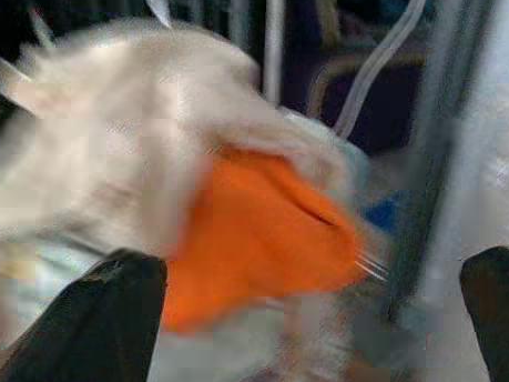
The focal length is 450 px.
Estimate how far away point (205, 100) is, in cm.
32.2
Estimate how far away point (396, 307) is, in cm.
112.8
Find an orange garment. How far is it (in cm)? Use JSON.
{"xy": [265, 237], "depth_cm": 32.6}
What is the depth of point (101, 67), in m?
0.372
